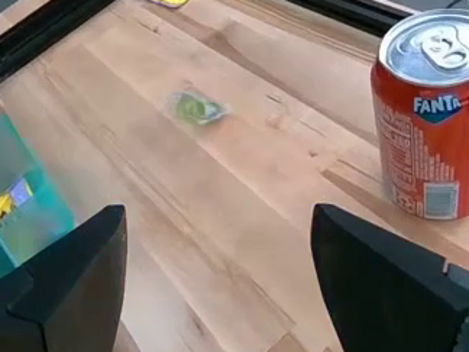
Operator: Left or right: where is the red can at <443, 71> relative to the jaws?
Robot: Easy: right.
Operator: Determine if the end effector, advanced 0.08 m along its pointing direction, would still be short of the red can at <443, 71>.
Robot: yes
